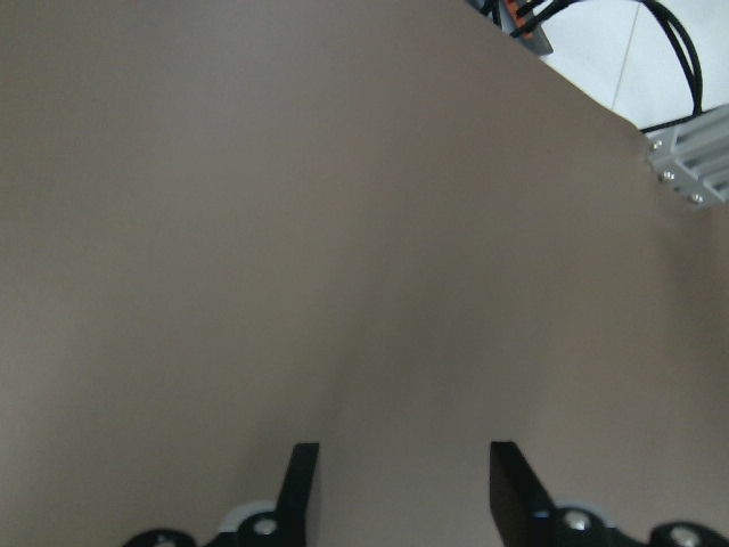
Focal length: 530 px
From where the picture was taken, the point at (235, 378) is about 25cm away.
A string stretched from the point at (107, 245) to the point at (377, 272) would measure 14cm.
The depth of the point at (185, 187) is 26cm.
The estimated distance from the point at (181, 317) to the point at (295, 158) is 11cm.
Of the point at (181, 317) and the point at (295, 158), the one farther from the camera is the point at (295, 158).
Weighing the point at (710, 470) against the point at (377, 272) for camera distance, the nearer is the point at (377, 272).
The photo places the point at (107, 245) at a depth of 24cm.
